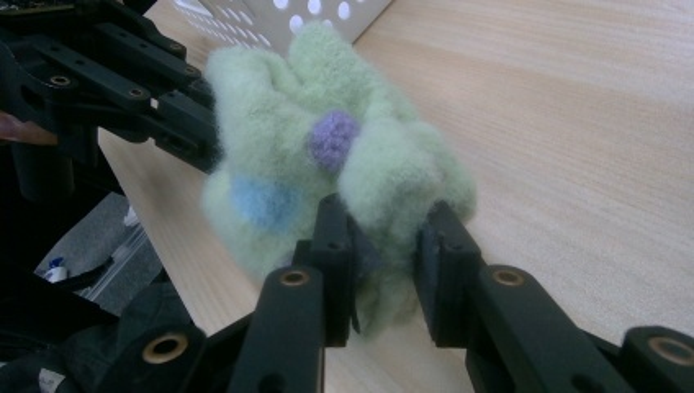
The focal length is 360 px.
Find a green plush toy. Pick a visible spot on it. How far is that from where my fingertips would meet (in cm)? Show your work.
Where the fingertips would meet: at (374, 217), depth ≈ 11.2 cm
Green plush toy: at (324, 133), depth ≈ 9.4 cm
Forward = object depth - fingertip depth = 9.4 - 11.2 = -1.8 cm
Right of the fingertips ≈ -1.4 cm
Down from the fingertips ≈ -2.3 cm
Straight-line distance = √(forward² + right² + down²) = √((-1.8)² + (-1.4)² + (-2.3)²) = 3.2 cm
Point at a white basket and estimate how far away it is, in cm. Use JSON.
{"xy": [254, 23], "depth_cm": 18.8}
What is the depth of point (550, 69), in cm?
15.5
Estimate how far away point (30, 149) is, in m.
0.190
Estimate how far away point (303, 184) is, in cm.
9.7
